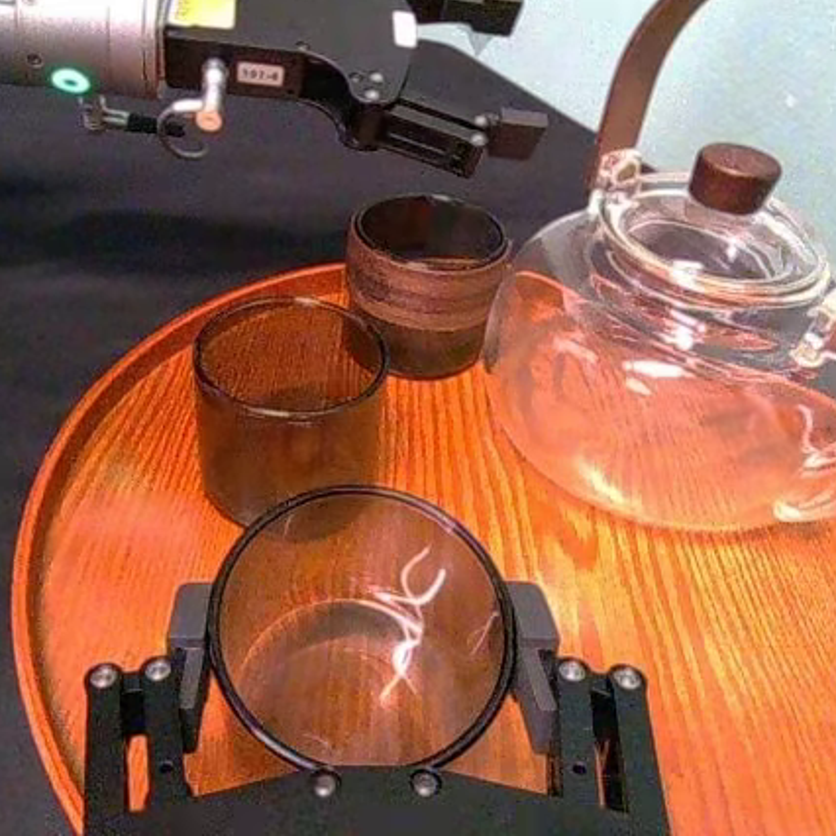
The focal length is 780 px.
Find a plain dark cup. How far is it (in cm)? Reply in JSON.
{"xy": [291, 369], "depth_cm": 30.4}
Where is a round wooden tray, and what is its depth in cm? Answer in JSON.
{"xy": [795, 648], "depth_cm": 24.7}
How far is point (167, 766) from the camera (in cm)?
14.2
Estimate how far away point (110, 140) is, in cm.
54.4
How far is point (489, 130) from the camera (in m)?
0.293
